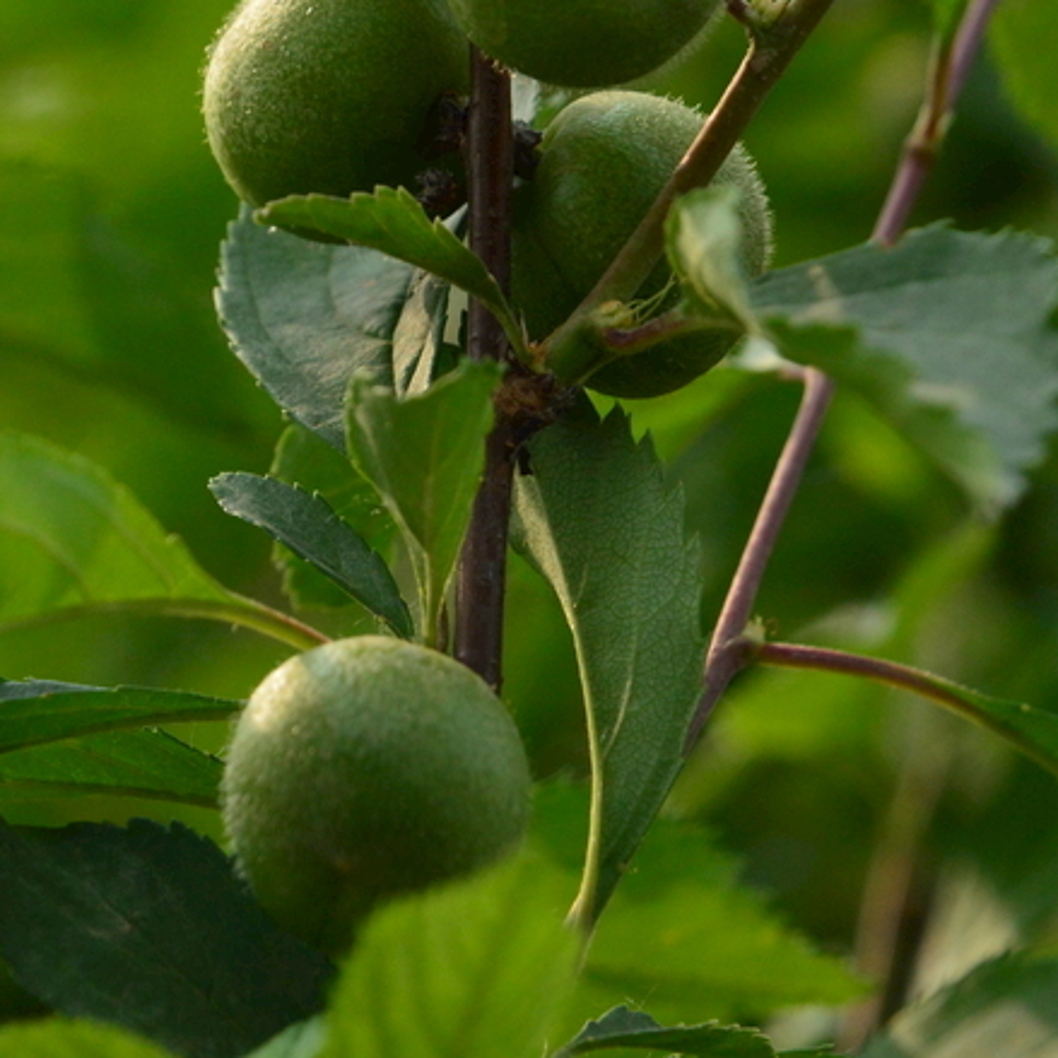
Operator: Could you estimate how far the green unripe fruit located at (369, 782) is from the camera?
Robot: around 0.268 m
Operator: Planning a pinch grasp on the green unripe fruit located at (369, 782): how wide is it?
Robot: around 0.024 m
